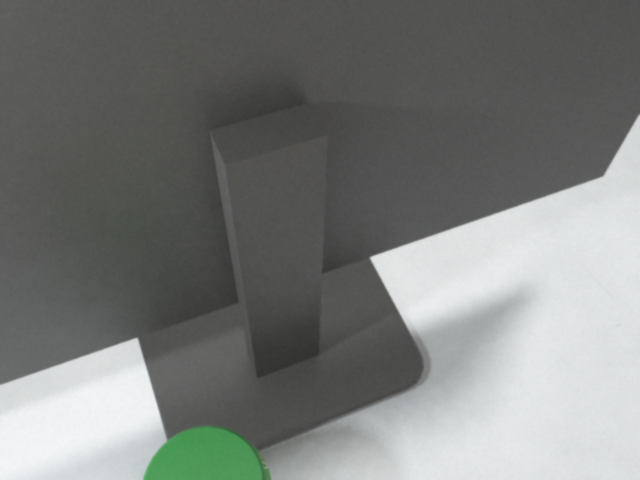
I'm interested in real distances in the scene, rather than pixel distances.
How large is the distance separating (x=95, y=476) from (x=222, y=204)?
0.869ft

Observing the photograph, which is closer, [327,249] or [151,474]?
[151,474]

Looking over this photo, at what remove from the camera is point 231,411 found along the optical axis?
53.6cm

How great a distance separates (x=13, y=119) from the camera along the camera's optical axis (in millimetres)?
291

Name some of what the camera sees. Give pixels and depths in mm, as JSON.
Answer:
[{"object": "monitor", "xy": [227, 179], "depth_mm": 337}]

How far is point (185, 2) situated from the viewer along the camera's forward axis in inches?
10.98

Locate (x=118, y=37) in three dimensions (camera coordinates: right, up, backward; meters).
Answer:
(-0.084, 0.085, -0.279)

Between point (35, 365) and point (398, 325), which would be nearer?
point (35, 365)

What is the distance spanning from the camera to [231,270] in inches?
17.97

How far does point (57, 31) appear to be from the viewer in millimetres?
266

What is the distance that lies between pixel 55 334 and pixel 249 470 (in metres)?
0.154

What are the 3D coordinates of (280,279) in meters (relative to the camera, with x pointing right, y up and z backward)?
(-0.026, -0.026, -0.438)

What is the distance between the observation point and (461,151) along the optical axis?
452 millimetres

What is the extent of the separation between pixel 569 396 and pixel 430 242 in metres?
0.185

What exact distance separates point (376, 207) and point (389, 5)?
0.553 feet

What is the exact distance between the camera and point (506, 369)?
0.571m

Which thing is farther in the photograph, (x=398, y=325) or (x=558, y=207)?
(x=558, y=207)

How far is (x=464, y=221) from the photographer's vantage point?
0.535 meters
